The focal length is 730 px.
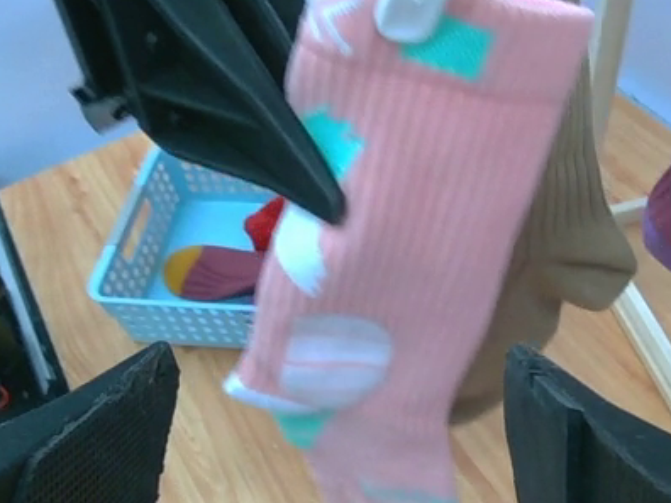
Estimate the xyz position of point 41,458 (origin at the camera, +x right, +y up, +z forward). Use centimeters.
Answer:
(-3.5, -2.5, 8.8)

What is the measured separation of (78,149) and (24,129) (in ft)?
0.240

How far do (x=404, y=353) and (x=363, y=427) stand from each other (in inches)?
1.69

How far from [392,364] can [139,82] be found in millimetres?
129

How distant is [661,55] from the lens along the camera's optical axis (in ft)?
2.668

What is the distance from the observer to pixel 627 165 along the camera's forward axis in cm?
79.7

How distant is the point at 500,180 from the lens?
0.215 m

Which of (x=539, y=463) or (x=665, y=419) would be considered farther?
(x=665, y=419)

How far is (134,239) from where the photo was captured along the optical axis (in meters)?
0.765

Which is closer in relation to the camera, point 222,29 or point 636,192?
point 222,29

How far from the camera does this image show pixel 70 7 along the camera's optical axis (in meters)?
0.230

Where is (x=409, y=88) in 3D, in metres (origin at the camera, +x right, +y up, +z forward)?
(0.020, 0.044, 0.196)

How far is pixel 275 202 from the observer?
29.03 inches

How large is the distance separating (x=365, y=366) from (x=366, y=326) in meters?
0.019

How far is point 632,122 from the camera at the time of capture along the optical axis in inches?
33.03

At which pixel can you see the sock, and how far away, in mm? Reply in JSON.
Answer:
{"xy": [405, 205], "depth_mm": 220}

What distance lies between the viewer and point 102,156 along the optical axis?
914mm

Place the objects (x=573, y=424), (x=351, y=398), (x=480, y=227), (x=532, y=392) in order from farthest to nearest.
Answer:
(x=351, y=398) > (x=480, y=227) > (x=532, y=392) > (x=573, y=424)
